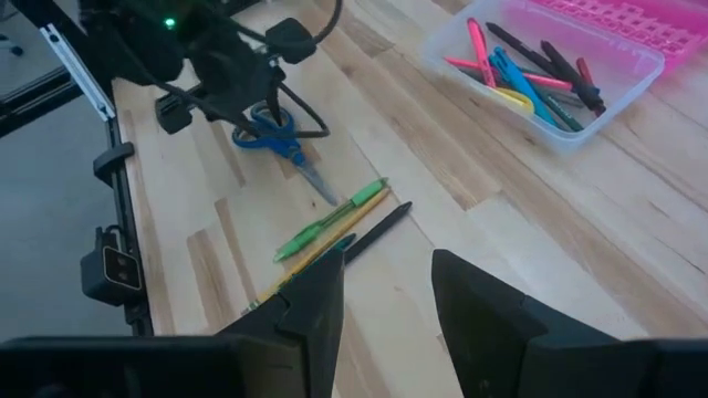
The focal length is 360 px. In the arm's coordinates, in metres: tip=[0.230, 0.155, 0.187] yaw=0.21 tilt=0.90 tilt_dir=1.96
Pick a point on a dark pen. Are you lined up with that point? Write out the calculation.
Dark pen: pixel (394, 217)
Where the gripper would land, going straight down: (423, 353)
Gap right in the image ≈ -0.018 m
Gap up in the image ≈ 0.126 m
Image right, in the arm's axes = (cos(yaw), sin(yaw)) = (cos(0.21), sin(0.21)) = (0.978, 0.208)
Image up, in the arm's axes = (-sin(yaw), cos(yaw)) = (-0.208, 0.978)
Move = gap right * image right + gap up * image up = -0.018 * (0.978, 0.208) + 0.126 * (-0.208, 0.978) = (-0.044, 0.119) m
Goal = tip + move = (0.230, 0.155) + (-0.044, 0.119) = (0.186, 0.274) m
Distance to move = sqrt((-0.044)^2 + 0.119^2) = 0.127 m
Lined up (within 0.02 m)? 0.127 >= 0.02, so no
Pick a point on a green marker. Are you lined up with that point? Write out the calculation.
Green marker: pixel (315, 228)
Where the gripper would land, going straight down: (423, 353)
Gap right in the image ≈ -0.098 m
Gap up in the image ≈ 0.121 m
Image right, in the arm's axes = (cos(yaw), sin(yaw)) = (cos(0.21), sin(0.21)) = (0.978, 0.208)
Image up, in the arm's axes = (-sin(yaw), cos(yaw)) = (-0.208, 0.978)
Move = gap right * image right + gap up * image up = -0.098 * (0.978, 0.208) + 0.121 * (-0.208, 0.978) = (-0.121, 0.098) m
Goal = tip + move = (0.230, 0.155) + (-0.121, 0.098) = (0.109, 0.253) m
Distance to move = sqrt((-0.121)^2 + 0.098^2) = 0.156 m
Lined up (within 0.02 m)? 0.156 >= 0.02, so no
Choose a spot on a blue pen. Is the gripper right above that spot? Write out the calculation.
Blue pen: pixel (505, 65)
Where the gripper would land, going straight down: (423, 353)
Gap right in the image ≈ 0.115 m
Gap up in the image ≈ 0.289 m
Image right, in the arm's axes = (cos(yaw), sin(yaw)) = (cos(0.21), sin(0.21)) = (0.978, 0.208)
Image up, in the arm's axes = (-sin(yaw), cos(yaw)) = (-0.208, 0.978)
Move = gap right * image right + gap up * image up = 0.115 * (0.978, 0.208) + 0.289 * (-0.208, 0.978) = (0.052, 0.307) m
Goal = tip + move = (0.230, 0.155) + (0.052, 0.307) = (0.282, 0.462) m
Distance to move = sqrt(0.052^2 + 0.307^2) = 0.311 m
Lined up (within 0.02 m)? 0.311 >= 0.02, so no
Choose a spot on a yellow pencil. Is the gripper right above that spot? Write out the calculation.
Yellow pencil: pixel (374, 200)
Where the gripper would land, going straight down: (423, 353)
Gap right in the image ≈ -0.038 m
Gap up in the image ≈ 0.148 m
Image right, in the arm's axes = (cos(yaw), sin(yaw)) = (cos(0.21), sin(0.21)) = (0.978, 0.208)
Image up, in the arm's axes = (-sin(yaw), cos(yaw)) = (-0.208, 0.978)
Move = gap right * image right + gap up * image up = -0.038 * (0.978, 0.208) + 0.148 * (-0.208, 0.978) = (-0.068, 0.137) m
Goal = tip + move = (0.230, 0.155) + (-0.068, 0.137) = (0.162, 0.292) m
Distance to move = sqrt((-0.068)^2 + 0.137^2) = 0.153 m
Lined up (within 0.02 m)? 0.153 >= 0.02, so no
